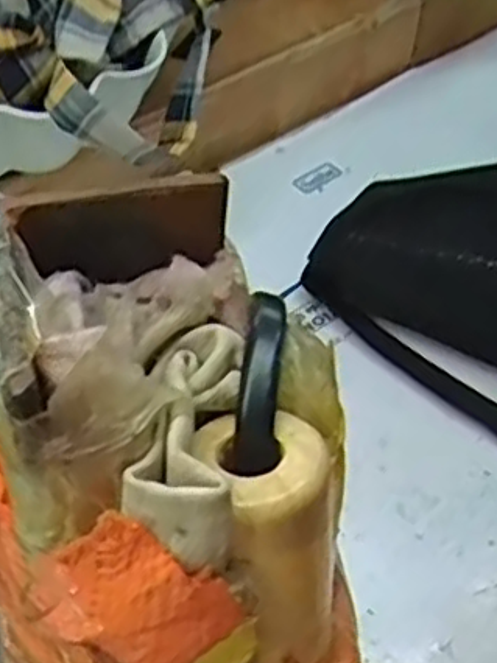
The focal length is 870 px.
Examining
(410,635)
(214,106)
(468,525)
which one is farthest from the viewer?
(214,106)

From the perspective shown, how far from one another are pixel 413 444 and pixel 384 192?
145mm

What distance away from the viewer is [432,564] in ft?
1.303

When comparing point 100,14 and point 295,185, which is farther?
point 295,185

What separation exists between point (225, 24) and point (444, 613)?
1.360 ft

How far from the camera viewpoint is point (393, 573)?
1.272 ft

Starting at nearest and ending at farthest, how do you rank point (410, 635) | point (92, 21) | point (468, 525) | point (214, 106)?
point (410, 635) < point (468, 525) < point (92, 21) < point (214, 106)

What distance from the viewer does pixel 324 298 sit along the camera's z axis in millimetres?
505

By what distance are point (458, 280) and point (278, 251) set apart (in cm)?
16.4

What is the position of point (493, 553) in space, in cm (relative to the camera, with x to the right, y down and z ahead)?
(11.4, 10.4, 40.2)

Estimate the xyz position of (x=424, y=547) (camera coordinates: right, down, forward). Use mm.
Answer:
(83, 102, 403)

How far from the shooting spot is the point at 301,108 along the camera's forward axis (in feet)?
2.054

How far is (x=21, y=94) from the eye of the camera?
439 mm

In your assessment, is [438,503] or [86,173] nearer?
[438,503]

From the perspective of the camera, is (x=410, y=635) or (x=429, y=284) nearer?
(x=410, y=635)

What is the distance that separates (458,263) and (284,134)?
0.734ft

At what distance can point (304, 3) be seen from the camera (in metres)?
0.641

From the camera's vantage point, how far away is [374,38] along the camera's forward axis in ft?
2.132

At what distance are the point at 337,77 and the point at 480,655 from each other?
16.72 inches

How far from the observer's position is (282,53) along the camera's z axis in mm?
589

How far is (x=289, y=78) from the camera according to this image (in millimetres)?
599

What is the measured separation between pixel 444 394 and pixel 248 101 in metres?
0.246

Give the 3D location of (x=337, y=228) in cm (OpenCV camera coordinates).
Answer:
(4.7, -5.4, 48.4)
